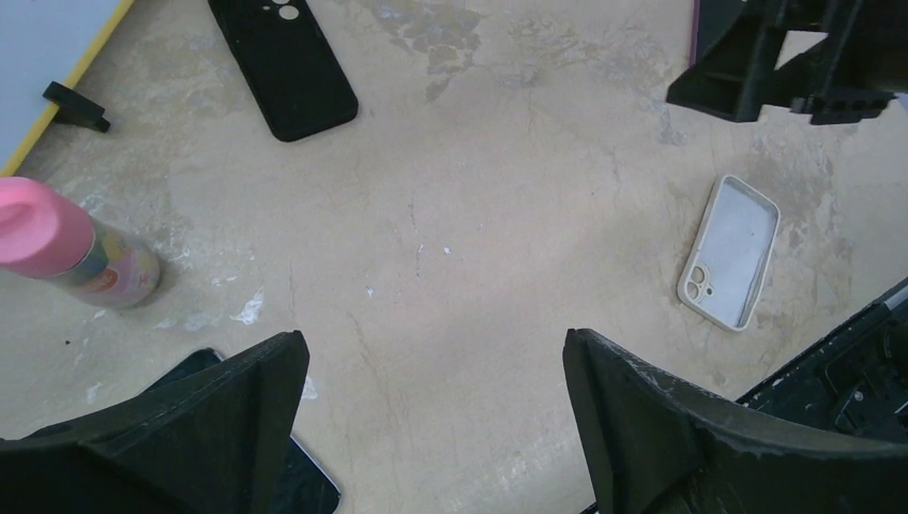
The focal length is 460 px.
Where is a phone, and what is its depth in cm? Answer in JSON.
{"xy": [282, 53], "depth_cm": 38.4}
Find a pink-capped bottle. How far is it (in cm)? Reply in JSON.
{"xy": [61, 248], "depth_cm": 21.6}
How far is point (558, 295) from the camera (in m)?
0.393
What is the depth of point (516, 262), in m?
0.392
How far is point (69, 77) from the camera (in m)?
0.318
